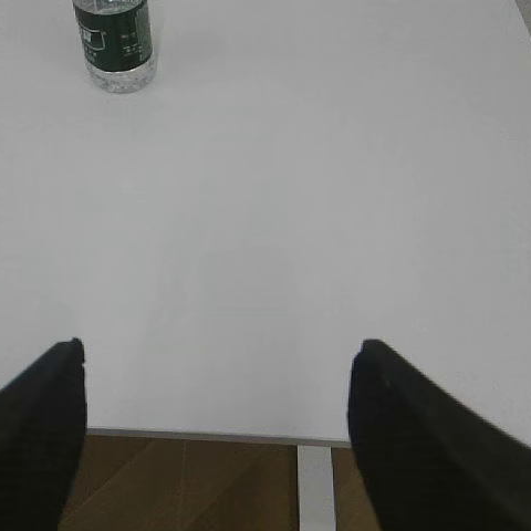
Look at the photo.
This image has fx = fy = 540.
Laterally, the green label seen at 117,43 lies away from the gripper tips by 3 in left.
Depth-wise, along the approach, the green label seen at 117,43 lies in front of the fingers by 14 in.
